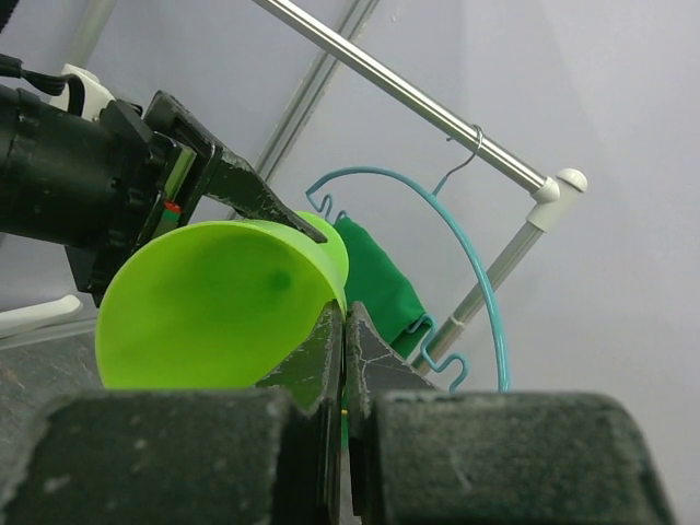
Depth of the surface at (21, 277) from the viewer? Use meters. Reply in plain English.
The surface at (21, 277) is at a depth of 0.594 meters.
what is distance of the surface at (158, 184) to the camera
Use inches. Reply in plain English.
The surface at (158, 184) appears at a camera distance of 6.8 inches.
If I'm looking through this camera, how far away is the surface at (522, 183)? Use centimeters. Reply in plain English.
The surface at (522, 183) lies at roughly 41.4 centimeters from the camera.
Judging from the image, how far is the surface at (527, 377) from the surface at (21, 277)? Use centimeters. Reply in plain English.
The straight-line distance between the surface at (527, 377) and the surface at (21, 277) is 73.8 centimeters.
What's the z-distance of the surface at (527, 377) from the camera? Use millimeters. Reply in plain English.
The depth of the surface at (527, 377) is 622 millimeters.
